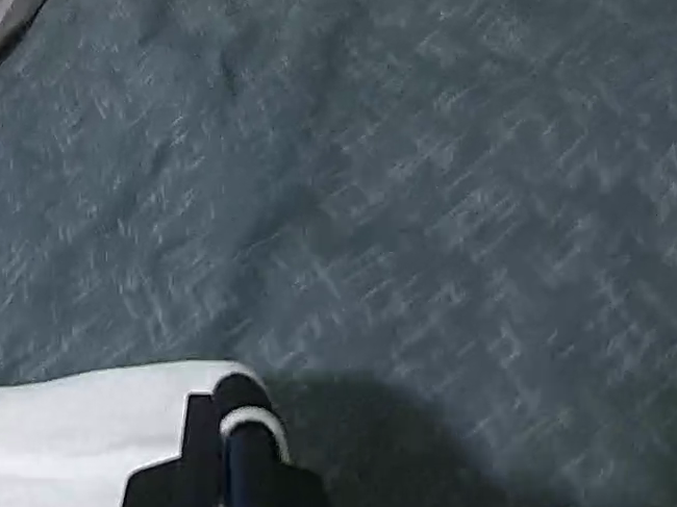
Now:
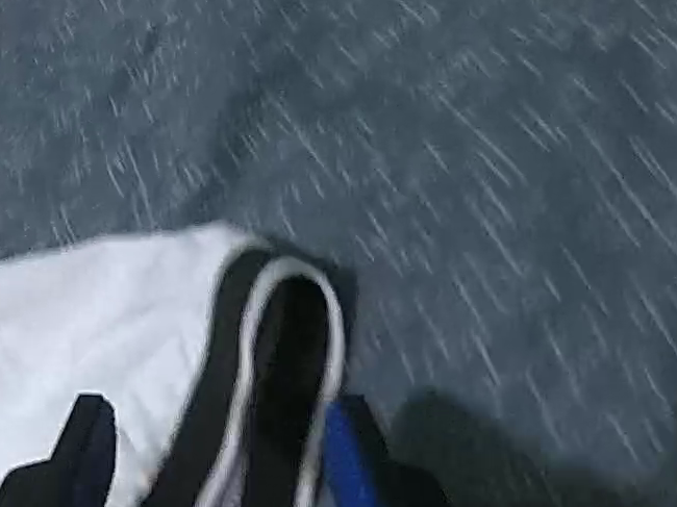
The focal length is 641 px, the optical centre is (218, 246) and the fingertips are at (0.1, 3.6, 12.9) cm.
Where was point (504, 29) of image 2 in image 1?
[515, 170]
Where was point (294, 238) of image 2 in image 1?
[316, 371]
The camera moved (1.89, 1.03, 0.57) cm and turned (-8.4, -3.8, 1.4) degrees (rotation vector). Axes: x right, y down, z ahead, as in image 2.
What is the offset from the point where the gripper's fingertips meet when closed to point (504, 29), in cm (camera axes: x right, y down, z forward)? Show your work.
Same point in image 1: (515, 170)
Lens distortion: too large to triangulate
Depth by eye ≈ 15.3 cm
Right of the camera ≈ 7.7 cm
Down from the camera ≈ -5.8 cm
Offset = (right, down, depth) - fingertips = (7.7, -5.8, 15.3) - (0.1, 3.6, 12.9) = (7.6, -9.4, 2.4) cm
Between the fingers? no
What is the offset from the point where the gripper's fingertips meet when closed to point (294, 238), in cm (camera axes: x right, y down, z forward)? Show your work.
Same point in image 1: (316, 371)
Lens distortion: small
With the camera's turn undone = (316, 371) rotated by (8.4, 3.8, -1.4) degrees = (360, 273)
Shift in x = 360 - 294 = 66 px
Pixels from centre = 360 - 218 = 142 px
Depth = (focal length · move right - pixels from centre · move ahead) / shift = (641 · 1.89 - 142 · 0.57) / 66 = (1211.49 - 80.94) / 66 = 1130.55 / 66 = 17.1 cm
Right of the camera = (x - centre x) · depth / focal length = (294 - 218) · 17.1 / 641 = 2.0 cm
Down from the camera = (y - centre y) · depth / focal length = (238 - 246) · 17.1 / 641 = -0.2 cm
Offset = (right, down, depth) - fingertips = (2.0, -0.2, 17.1) - (0.1, 3.6, 12.9) = (1.9, -3.8, 4.2) cm
Between the fingers? no
